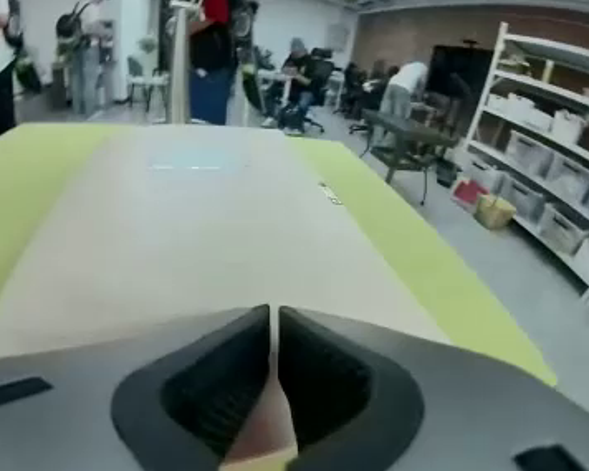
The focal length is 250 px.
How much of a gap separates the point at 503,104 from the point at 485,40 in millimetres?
1425

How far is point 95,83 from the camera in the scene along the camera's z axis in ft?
7.580

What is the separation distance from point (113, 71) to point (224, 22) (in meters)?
2.989

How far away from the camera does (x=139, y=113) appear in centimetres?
278.2

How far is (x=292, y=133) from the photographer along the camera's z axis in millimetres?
2858

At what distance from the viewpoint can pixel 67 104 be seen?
251.9 centimetres

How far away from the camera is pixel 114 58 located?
8.242 feet

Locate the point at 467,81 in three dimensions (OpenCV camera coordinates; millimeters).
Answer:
(2367, -1937, 2592)

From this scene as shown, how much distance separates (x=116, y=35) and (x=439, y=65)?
478.0cm

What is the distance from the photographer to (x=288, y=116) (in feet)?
9.088

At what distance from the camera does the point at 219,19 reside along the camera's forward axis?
1.011m

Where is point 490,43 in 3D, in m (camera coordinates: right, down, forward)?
(2.769, -2.455, 2.316)

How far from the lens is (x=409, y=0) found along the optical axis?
10.454ft

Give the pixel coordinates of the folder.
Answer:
(197, 157)

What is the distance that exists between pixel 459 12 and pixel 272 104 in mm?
3347
